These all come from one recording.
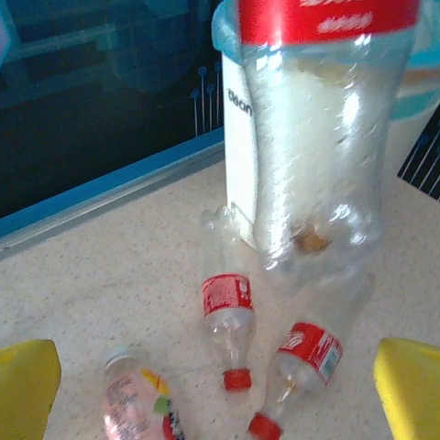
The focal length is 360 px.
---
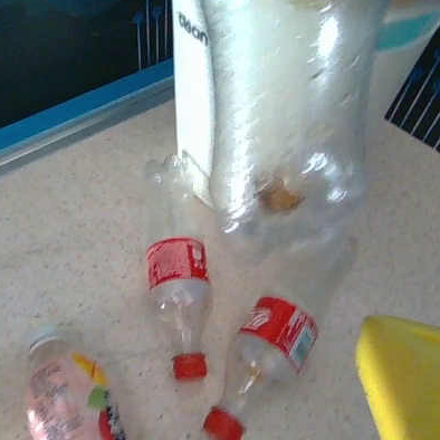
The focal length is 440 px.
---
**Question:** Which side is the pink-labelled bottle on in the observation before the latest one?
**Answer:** left

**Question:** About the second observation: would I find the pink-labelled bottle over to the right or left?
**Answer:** left

